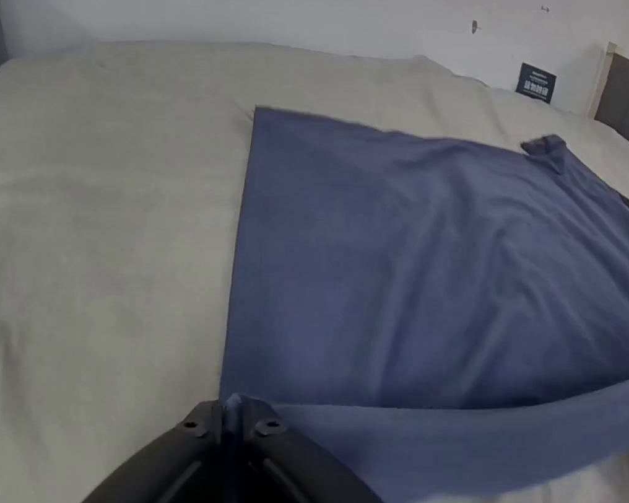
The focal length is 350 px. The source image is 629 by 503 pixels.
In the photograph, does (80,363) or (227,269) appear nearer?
(80,363)

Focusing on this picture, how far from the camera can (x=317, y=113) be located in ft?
1.527

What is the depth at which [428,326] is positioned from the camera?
227 mm

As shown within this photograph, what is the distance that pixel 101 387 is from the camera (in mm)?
157

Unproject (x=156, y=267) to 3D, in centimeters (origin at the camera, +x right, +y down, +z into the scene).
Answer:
(-10.7, 1.2, 22.4)

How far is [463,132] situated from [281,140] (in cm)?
32.2

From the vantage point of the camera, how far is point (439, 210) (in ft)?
1.051

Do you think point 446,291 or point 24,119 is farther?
point 24,119

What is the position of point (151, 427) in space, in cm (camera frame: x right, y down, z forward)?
(-7.8, 9.1, 15.1)

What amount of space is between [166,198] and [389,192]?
0.200 metres

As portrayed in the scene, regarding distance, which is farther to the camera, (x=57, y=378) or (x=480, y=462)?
(x=57, y=378)

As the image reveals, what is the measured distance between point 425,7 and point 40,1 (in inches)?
49.14

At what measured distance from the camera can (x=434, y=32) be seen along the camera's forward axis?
956mm

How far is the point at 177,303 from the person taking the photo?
208 mm

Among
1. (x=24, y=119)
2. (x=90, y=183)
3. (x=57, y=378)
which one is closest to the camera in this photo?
(x=57, y=378)

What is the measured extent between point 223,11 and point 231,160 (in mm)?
837

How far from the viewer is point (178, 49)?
72.3 centimetres

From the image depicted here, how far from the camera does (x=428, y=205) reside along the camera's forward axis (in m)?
0.322

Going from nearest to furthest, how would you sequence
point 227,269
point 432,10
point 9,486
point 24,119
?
point 9,486 < point 227,269 < point 24,119 < point 432,10

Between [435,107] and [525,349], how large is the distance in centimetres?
49.7

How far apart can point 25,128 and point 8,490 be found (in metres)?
0.445

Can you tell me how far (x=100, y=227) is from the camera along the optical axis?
0.787ft

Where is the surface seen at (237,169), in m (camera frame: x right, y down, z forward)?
(-0.072, -0.079, 0.328)
